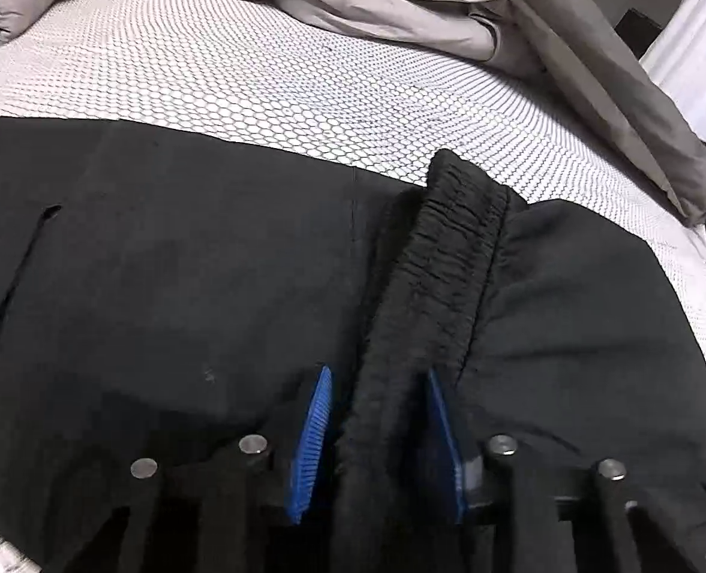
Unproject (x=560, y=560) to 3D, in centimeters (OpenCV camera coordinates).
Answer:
(3.7, 5.0, 4.5)

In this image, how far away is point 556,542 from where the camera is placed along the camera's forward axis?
0.163ft

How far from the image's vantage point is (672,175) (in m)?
0.469

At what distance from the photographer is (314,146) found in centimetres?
28.0

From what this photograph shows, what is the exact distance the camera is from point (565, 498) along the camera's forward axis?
2.50 inches

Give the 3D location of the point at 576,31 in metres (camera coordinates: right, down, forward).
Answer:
(0.349, -0.415, 0.406)

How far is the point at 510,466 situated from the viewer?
75 millimetres

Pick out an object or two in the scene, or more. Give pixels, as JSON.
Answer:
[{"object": "white honeycomb mattress", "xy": [282, 71]}]

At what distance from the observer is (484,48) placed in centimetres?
53.4

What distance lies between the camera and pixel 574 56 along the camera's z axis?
1.415 ft

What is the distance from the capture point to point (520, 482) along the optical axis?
0.069 m
